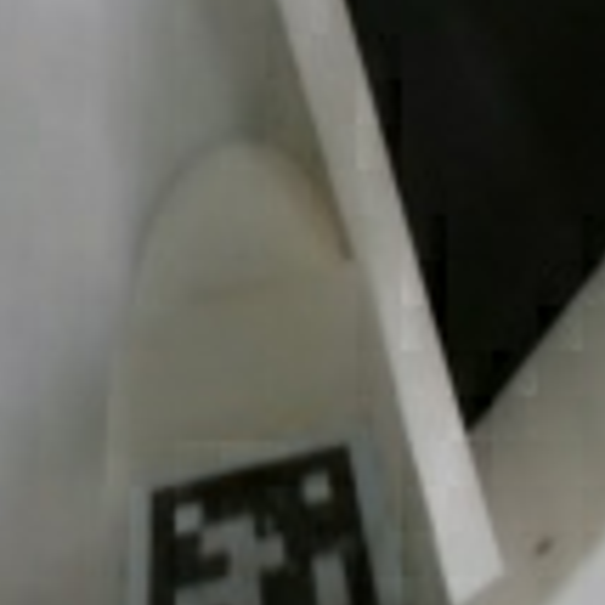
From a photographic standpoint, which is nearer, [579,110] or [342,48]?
[342,48]

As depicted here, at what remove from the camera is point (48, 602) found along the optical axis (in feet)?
0.434

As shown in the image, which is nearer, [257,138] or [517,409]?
[257,138]

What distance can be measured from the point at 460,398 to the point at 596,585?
2.8 centimetres

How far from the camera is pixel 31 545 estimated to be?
0.427 feet

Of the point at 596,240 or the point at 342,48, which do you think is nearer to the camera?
the point at 342,48

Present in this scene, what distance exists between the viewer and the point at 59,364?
13.3 centimetres

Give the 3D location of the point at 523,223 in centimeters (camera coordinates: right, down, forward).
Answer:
(3.3, -0.7, 14.0)

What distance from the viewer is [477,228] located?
5.51 inches

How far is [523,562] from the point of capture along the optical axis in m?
0.133

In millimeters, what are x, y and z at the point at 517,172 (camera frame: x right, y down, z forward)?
(32, -11, 138)

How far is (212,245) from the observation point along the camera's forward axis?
0.112 m

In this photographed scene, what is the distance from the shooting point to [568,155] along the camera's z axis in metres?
0.138

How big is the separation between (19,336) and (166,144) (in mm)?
31

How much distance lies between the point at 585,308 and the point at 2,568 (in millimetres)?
91

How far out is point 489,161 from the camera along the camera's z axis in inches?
5.40

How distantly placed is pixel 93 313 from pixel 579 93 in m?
0.074
